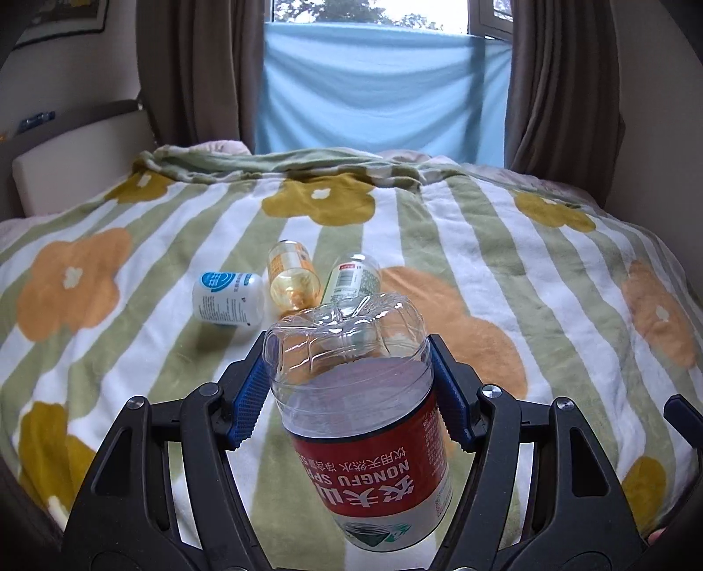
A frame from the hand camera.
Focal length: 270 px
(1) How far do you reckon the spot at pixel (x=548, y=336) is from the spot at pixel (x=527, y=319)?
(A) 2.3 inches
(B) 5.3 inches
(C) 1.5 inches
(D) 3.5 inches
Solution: C
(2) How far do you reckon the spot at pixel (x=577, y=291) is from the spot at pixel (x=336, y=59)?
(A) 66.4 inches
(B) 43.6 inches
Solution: B
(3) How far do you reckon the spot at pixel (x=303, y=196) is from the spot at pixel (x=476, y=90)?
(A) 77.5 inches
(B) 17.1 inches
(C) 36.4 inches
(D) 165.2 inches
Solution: C
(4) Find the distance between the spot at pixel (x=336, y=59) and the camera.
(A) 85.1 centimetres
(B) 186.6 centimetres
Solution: A
